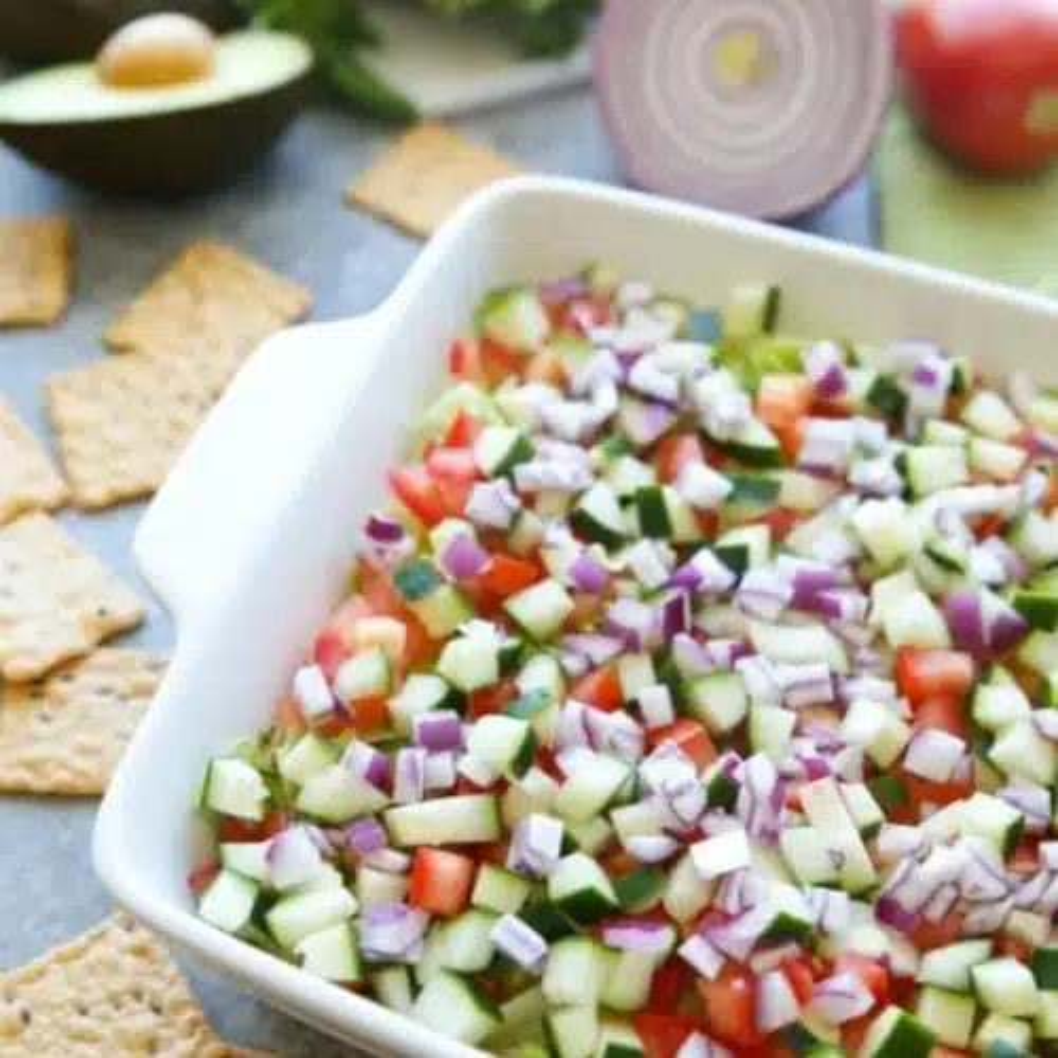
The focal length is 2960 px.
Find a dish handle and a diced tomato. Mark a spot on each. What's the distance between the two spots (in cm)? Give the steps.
Dish handle: at (248, 458), depth ≈ 66.0 cm
Diced tomato: at (934, 673), depth ≈ 63.3 cm
Difference across the image ≈ 15.6 cm
Depth difference = 66.0 - 63.3 = 2.7 cm
Straight-line distance = sqrt(difference across the image^2 + depth difference^2) = sqrt(15.6^2 + 2.7^2) = 15.8 cm
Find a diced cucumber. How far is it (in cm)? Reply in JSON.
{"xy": [445, 822], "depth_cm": 60.7}
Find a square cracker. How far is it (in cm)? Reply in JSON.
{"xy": [208, 305], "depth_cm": 79.3}
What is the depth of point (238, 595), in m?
0.622
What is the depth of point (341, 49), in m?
0.849
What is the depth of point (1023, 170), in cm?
81.7
